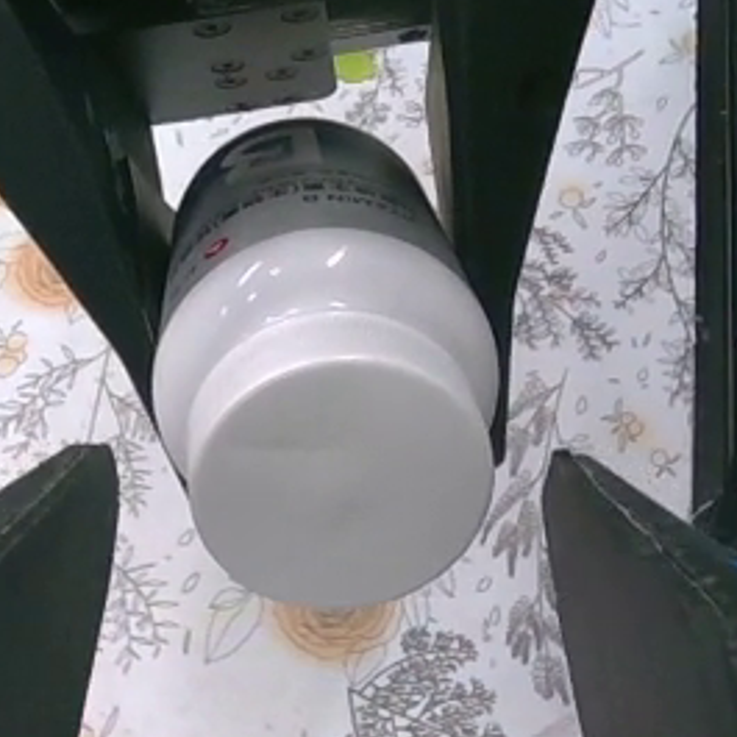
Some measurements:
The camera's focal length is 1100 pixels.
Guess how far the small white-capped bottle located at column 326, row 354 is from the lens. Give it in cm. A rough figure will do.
13cm

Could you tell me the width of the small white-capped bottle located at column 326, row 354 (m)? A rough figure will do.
0.05m

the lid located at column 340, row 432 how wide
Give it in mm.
38mm

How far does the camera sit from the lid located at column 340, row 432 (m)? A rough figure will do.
0.13m

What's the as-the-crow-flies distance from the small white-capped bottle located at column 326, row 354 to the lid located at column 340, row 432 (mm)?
10mm

